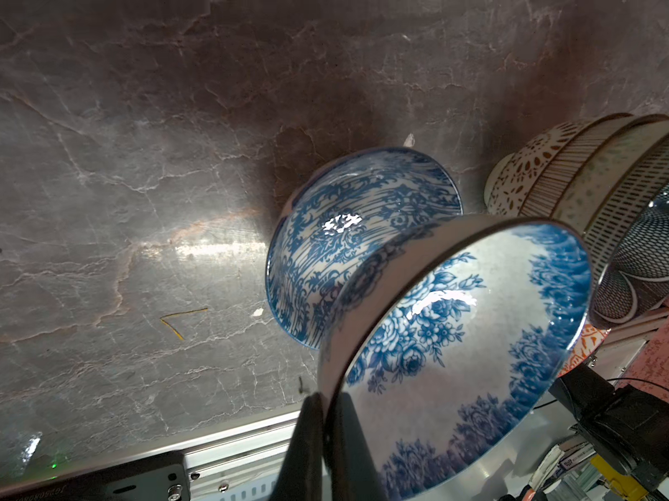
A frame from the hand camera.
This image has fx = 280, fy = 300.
**How far back from the lens is the spot at pixel column 593, row 438? Reply in plain English.**
Measured from the camera, the spot at pixel column 593, row 438 is 33.9 cm away.

**Does the blue-and-white floral ceramic bowl at column 463, row 347 fall at a range of less than 25 cm from the camera? Reply YES or NO.**
YES

**From the camera's viewpoint, is the spot at pixel column 35, row 101 closer in than the spot at pixel column 93, row 386? Reply YES or NO.**
YES

